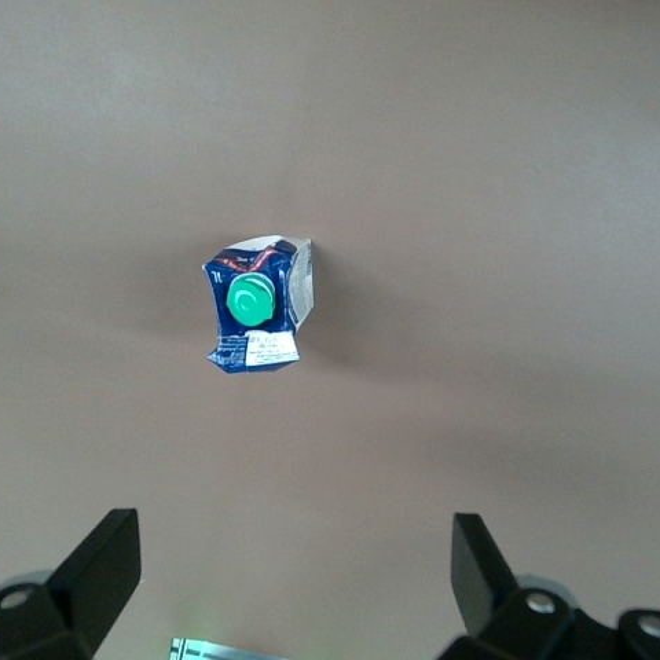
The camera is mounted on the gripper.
- For my lab report, what is the width of the green cap at (252,292)? (in meters) Leave out the unit.
= 0.032
- What distance is the green cap at (252,292) from the camera at? (in meters) Leave out the unit.
= 0.346
